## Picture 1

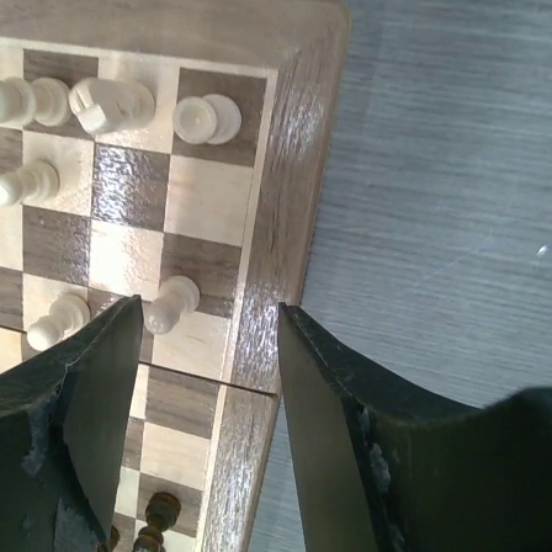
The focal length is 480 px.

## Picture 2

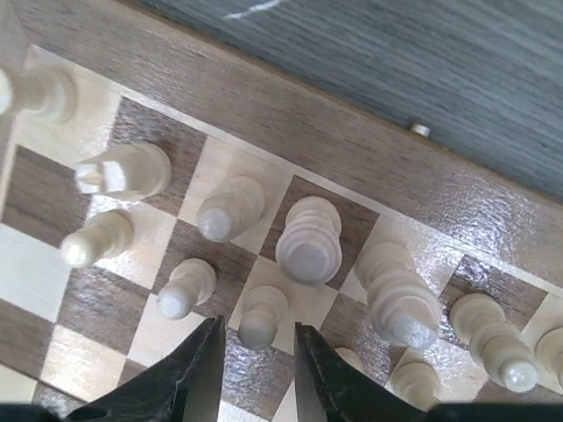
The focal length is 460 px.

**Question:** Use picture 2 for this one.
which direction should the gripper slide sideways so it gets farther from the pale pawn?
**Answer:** left

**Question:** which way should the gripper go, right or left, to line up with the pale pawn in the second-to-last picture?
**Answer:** left

